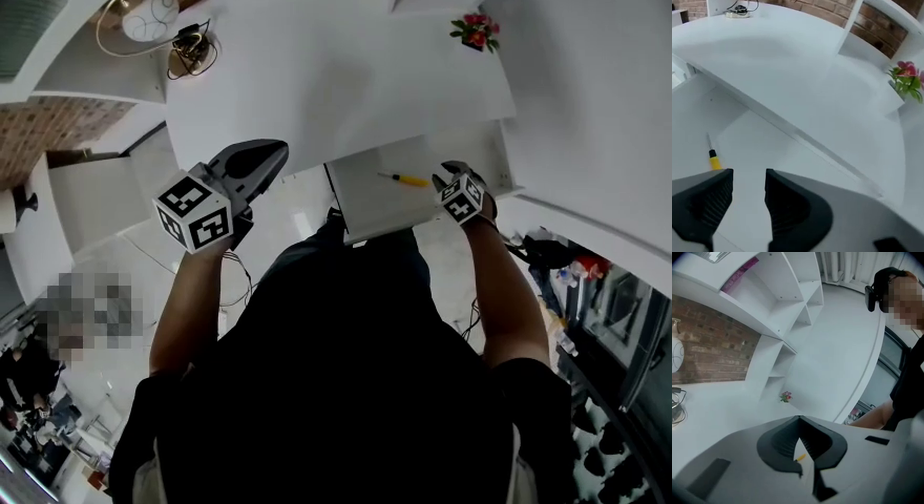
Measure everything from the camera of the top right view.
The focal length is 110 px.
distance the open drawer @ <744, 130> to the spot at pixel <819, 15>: 29in
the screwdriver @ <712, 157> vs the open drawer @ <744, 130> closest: The screwdriver
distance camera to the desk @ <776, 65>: 10in
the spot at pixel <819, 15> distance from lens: 20in
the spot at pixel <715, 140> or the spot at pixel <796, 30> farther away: The spot at pixel <796, 30>
